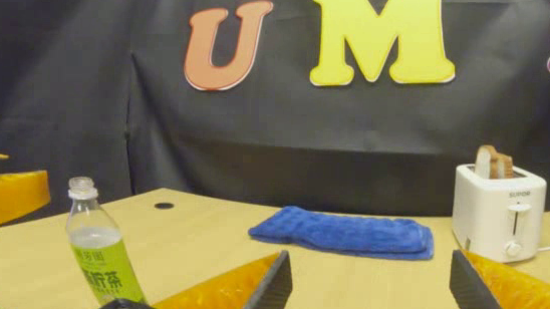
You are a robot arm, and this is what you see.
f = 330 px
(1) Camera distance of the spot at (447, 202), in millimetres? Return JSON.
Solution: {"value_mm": 631}
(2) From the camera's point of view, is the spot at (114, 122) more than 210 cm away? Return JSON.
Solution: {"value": false}
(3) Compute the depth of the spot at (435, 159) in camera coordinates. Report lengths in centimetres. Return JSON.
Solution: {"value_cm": 62.2}
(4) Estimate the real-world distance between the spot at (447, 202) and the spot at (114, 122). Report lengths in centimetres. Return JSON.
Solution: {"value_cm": 102.5}
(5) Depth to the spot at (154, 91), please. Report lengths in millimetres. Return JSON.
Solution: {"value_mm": 994}
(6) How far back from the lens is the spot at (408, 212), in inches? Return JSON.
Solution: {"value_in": 26.7}
